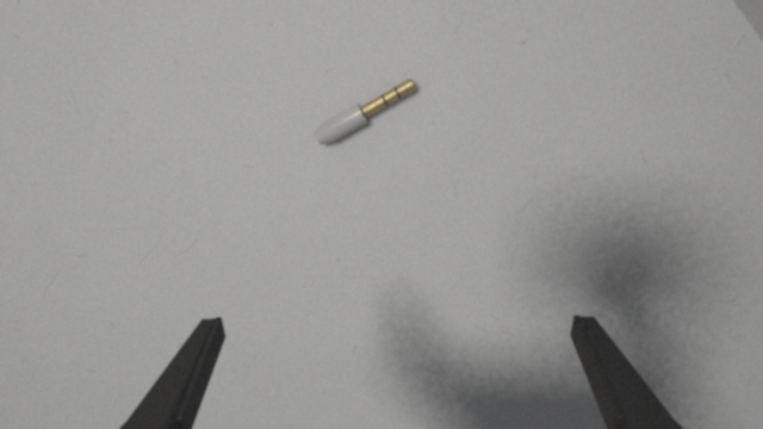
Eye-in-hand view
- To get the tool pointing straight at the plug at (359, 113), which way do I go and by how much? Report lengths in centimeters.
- Pointing the fingers straight at the plug at (359, 113) calls for a shift of 1.8 cm to the left and 0.3 cm up.
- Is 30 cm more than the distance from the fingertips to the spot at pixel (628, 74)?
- Yes.
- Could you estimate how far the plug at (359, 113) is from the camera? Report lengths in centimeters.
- The depth at the plug at (359, 113) is 28.3 cm.
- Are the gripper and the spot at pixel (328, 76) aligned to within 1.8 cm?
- No.
